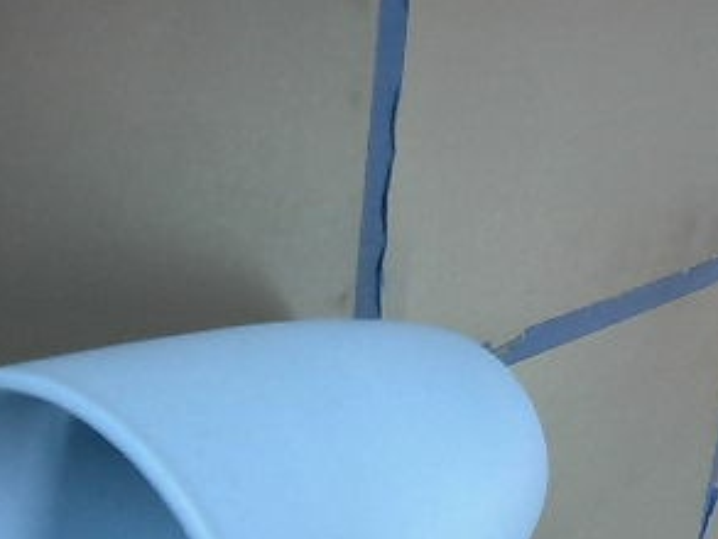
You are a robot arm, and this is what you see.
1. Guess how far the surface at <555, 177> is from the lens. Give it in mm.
I'd estimate 312 mm.
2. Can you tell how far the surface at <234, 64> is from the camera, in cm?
It's roughly 21.5 cm from the lens.
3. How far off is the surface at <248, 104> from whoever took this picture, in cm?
21.9 cm or so.
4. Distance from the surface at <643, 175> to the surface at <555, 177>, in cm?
Best guess: 5.4 cm.
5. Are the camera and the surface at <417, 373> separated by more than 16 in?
no
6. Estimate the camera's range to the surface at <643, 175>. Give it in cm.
That's 35.3 cm.
